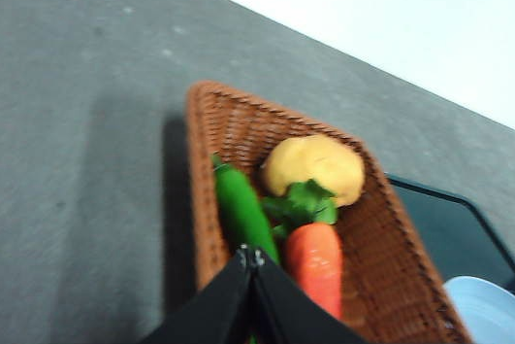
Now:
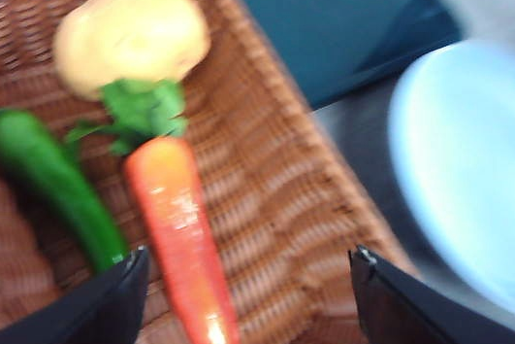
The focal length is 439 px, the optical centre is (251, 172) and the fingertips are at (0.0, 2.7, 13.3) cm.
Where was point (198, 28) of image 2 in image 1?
[361, 180]
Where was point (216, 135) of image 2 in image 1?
[346, 260]
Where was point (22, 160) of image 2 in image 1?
[234, 198]
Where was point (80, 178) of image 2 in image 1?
[266, 223]
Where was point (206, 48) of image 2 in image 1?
[357, 197]
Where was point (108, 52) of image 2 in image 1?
[310, 163]
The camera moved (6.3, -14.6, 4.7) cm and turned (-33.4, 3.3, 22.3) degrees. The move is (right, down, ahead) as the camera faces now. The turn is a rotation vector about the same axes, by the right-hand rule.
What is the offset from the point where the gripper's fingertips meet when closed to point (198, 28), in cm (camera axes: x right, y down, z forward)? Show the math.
Match in image 1: (361, 180)
Lens distortion: small
With the camera's turn undone = (361, 180) rotated by (33.4, -3.3, -22.3) degrees = (291, -148)
Parallax in y = -148 - 28 = -176 px
Pixels from centre = -148 - 172 = -320 px
Depth = (focal length · move down - pixels from centre · move ahead) / parallax = (439 · (-14.6) - (-320) · 4.7) / (-176) = (-6409.4 - (-1504)) / (-176) = -4905.4 / (-176) = 27.9 cm
Right of the camera = (x - centre x) · depth / focal length = (198 - 251) · 27.9 / 439 = -3.4 cm
Down from the camera = (y - centre y) · depth / focal length = (28 - 172) · 27.9 / 439 = -9.2 cm
Offset = (right, down, depth) - fingertips = (-3.4, -9.2, 27.9) - (0.0, 2.7, 13.3) = (-3.4, -11.9, 14.6) cm
Between the fingers? no
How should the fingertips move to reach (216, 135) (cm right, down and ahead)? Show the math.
Match in image 1: (346, 260)
Lens distortion: small
With the camera's turn undone = (346, 260) rotated by (33.4, -3.3, -22.3) degrees = (301, -41)
Parallax in y = -41 - 135 = -176 px
Pixels from centre = -41 - 172 = -213 px
Depth = (focal length · move down - pixels from centre · move ahead) / parallax = (439 · (-14.6) - (-213) · 4.7) / (-176) = (-6409.4 - (-1001.1)) / (-176) = -5408.3 / (-176) = 30.7 cm
Right of the camera = (x - centre x) · depth / focal length = (216 - 251) · 30.7 / 439 = -2.4 cm
Down from the camera = (y - centre y) · depth / focal length = (135 - 172) · 30.7 / 439 = -2.6 cm
Offset = (right, down, depth) - fingertips = (-2.4, -2.6, 30.7) - (0.0, 2.7, 13.3) = (-2.4, -5.3, 17.4) cm
Between the fingers? no
